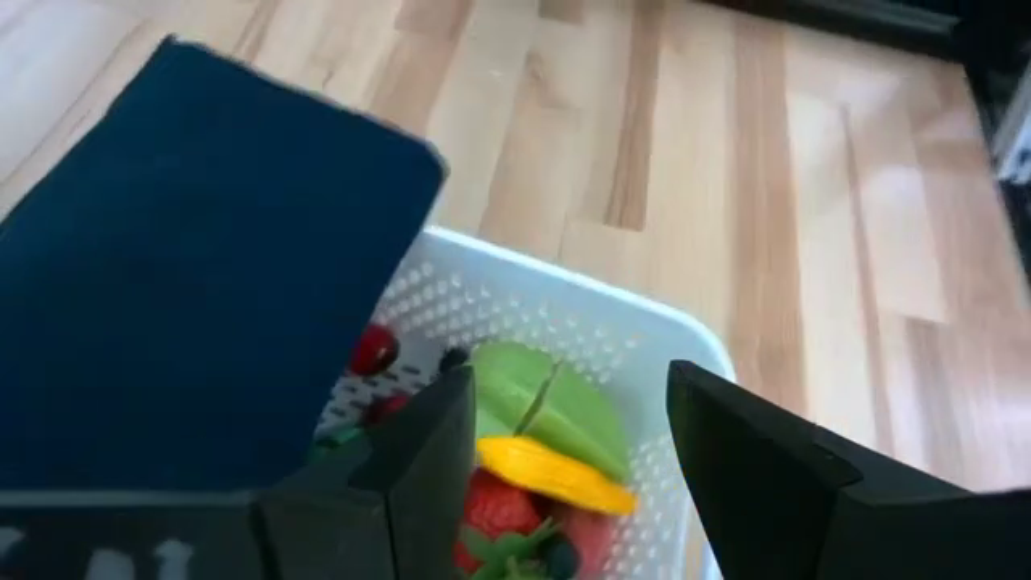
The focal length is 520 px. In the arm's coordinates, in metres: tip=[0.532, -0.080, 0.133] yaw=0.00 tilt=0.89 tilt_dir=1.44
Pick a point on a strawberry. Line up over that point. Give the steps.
Strawberry: pixel (493, 508)
Going straight down, the gripper lands at: (518, 464)
Error right in the image: about -0.006 m
Error up in the image: about -0.012 m
Image right, in the arm's axes = (cos(yaw), sin(yaw)) = (cos(0.00), sin(0.00)) = (1.000, 0.000)
Image up, in the arm's axes = (-sin(yaw), cos(yaw)) = (0.000, 1.000)
Move = error right * image right + error up * image up = -0.006 * (1.000, 0.000) + (-0.012) * (0.000, 1.000) = (-0.006, -0.012) m
Target = tip + move = (0.532, -0.080) + (-0.006, -0.012) = (0.526, -0.092) m
Length of the move = sqrt((-0.006)^2 + (-0.012)^2) = 0.013 m
Lined up before the move (within 0.02 m)? 0.013 < 0.02, so yes
